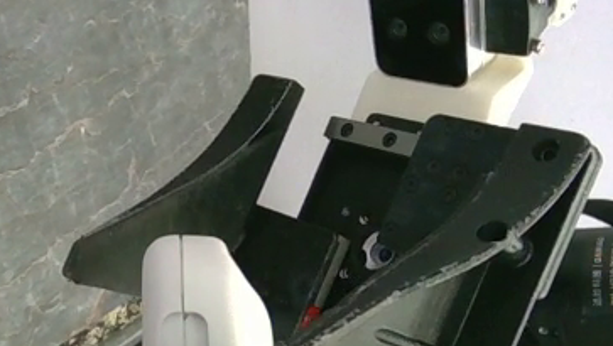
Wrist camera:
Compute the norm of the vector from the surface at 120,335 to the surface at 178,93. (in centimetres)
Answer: 22.3 cm
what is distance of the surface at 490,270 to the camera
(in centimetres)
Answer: 22.9 cm
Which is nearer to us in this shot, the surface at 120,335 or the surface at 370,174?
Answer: the surface at 370,174
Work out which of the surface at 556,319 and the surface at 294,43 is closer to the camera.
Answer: the surface at 556,319
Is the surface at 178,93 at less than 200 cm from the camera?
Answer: yep
